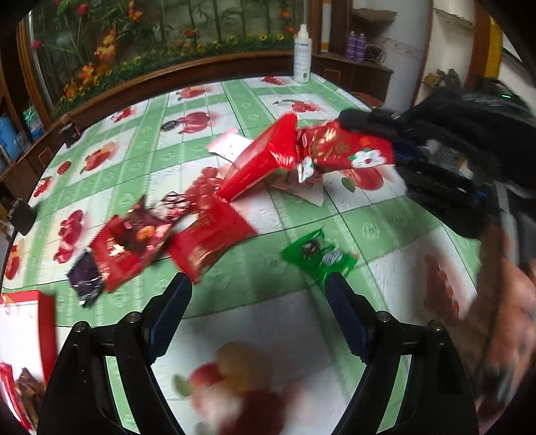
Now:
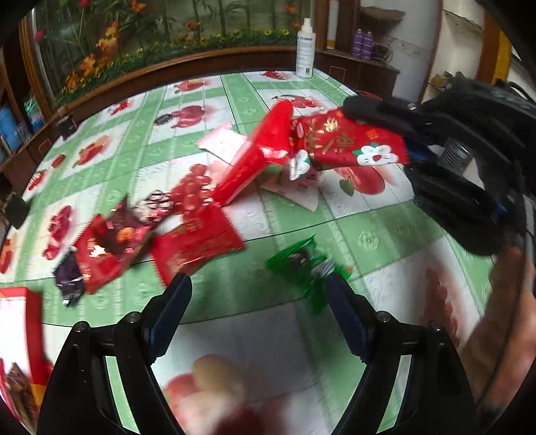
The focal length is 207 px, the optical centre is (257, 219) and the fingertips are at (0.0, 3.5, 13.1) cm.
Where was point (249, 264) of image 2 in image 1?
[265, 255]
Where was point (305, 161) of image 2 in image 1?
[310, 166]
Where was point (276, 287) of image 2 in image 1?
[291, 275]
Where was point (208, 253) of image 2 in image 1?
[225, 247]
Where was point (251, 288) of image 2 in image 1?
[268, 277]
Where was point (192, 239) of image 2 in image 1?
[209, 235]
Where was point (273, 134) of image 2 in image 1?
[281, 143]
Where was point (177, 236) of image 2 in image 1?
[195, 233]
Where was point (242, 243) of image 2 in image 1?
[257, 237]
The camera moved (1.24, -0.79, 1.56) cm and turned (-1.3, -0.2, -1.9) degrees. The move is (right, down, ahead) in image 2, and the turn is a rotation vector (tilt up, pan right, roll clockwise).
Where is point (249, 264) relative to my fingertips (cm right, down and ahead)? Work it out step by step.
In image 1: (265, 255)
Lens distortion: small
Without the rotation = (265, 255) rotated by (1.3, 0.2, 1.9) degrees = (265, 250)
Shift in x = 265 − 249 = 16 px
Pixels from centre = 265 − 257 = 8 px
Depth = (focal length × move right − pixels from centre × move ahead) / shift = (207 × 1.24 − 8 × 1.56) / 16 = (256.68 − 12.48) / 16 = 244.2 / 16 = 15.3 cm
Right of the camera = (x − centre x) × depth / focal length = (249 − 257) × 15.3 / 207 = -0.6 cm
Down from the camera = (y − centre y) × depth / focal length = (264 − 219) × 15.3 / 207 = 3.3 cm
From the fingertips = (right, down, depth) − fingertips = (-0.6, 3.3, 15.3) − (0.0, 3.5, 13.1) = (-0.6, -0.2, 2.2) cm
Is that point where the fingertips would close? no
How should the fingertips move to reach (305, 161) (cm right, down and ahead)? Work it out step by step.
In image 1: (310, 166)
Lens distortion: too large to triangulate
Depth ≈ 12.1 cm
Right of the camera ≈ 2.9 cm
Down from the camera ≈ -3.6 cm
From the fingertips = (right, down, depth) − fingertips = (2.9, -3.6, 12.1) − (0.0, 3.5, 13.1) = (2.9, -7.1, -1.0) cm
Is that point where the fingertips would close? no
